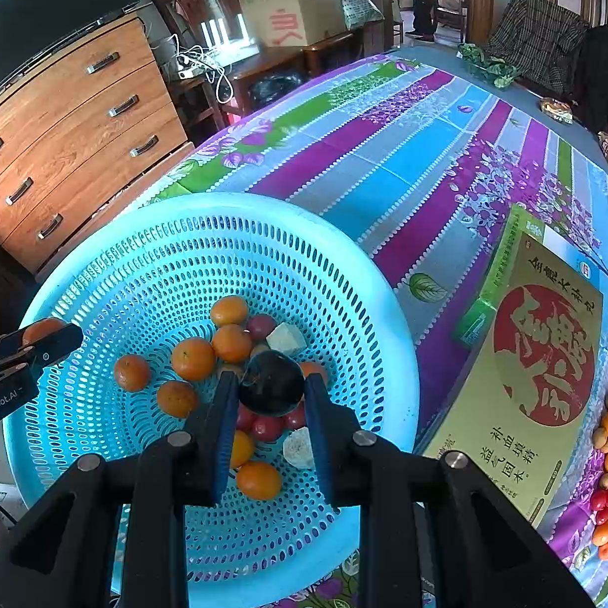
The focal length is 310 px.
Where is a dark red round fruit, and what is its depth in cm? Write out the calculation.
Position in the image: (267, 429)
Endpoints: (251, 428), (283, 430)
Apparent size = √((283 - 251)² + (430 - 428)²) = 32 px
True size ≈ 2.8 cm
Depth = focal length × true size / apparent size = 310 × 2.8 / 32 = 27.1 cm
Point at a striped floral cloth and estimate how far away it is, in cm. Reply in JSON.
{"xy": [403, 153], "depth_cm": 42.5}
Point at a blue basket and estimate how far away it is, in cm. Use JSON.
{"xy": [141, 285], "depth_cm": 32.1}
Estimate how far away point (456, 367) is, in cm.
27.6
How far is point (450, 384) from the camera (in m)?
0.270
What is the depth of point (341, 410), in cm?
9.7
